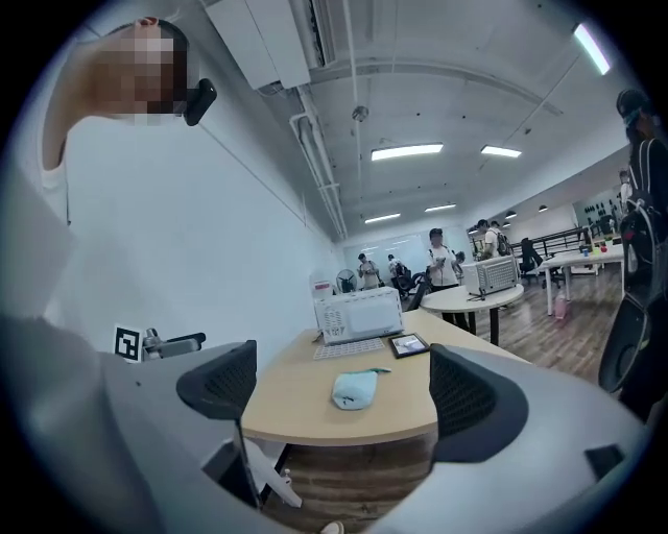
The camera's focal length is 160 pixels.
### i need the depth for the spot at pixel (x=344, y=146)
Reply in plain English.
Along the camera's viewing axis, the spot at pixel (x=344, y=146) is 8.9 feet out.

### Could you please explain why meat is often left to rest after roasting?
Resting helps the meat hold on to its juices when it is sliced.

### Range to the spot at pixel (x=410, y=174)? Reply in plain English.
The estimated depth of the spot at pixel (x=410, y=174) from the camera is 12.8 feet.

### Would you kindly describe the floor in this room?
The floor has a brown, wood-look finish.

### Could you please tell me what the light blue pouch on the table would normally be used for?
It is normally used for holding and carrying small items.

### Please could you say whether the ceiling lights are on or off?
They are switched on.

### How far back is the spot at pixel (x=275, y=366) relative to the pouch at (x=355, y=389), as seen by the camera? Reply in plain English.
The front-to-back separation from the pouch at (x=355, y=389) back to the spot at pixel (x=275, y=366) is 0.9 feet.

